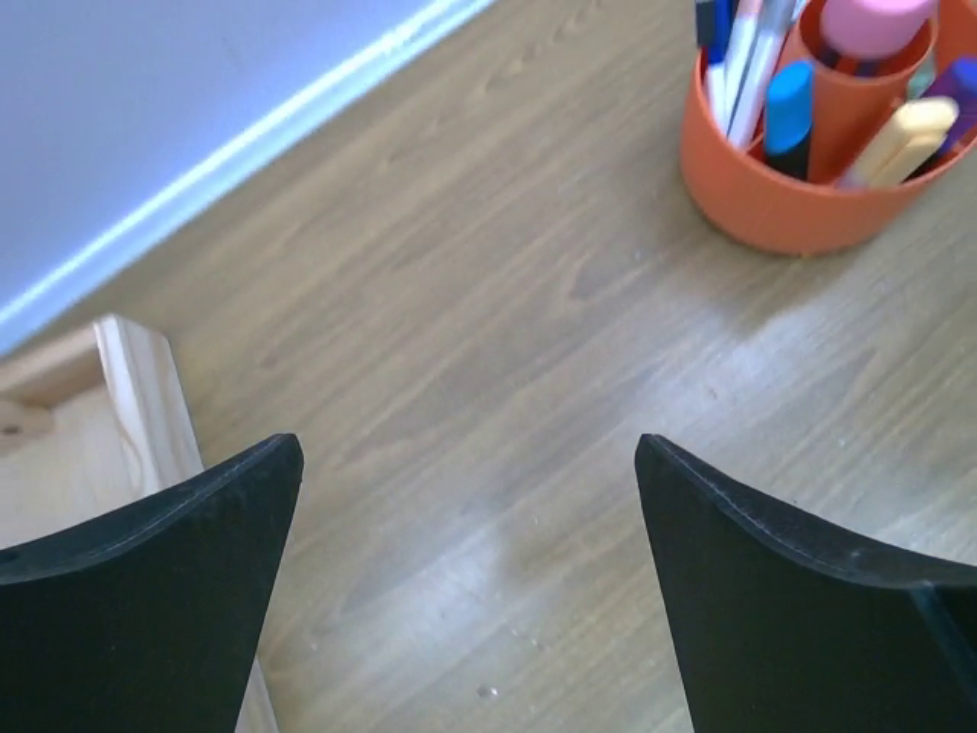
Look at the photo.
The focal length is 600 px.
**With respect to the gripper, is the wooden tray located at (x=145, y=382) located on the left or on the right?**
left

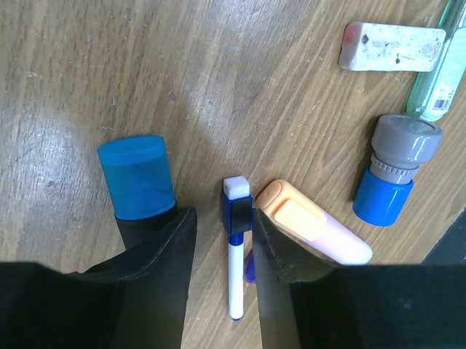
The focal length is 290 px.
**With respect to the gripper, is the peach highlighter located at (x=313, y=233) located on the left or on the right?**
right

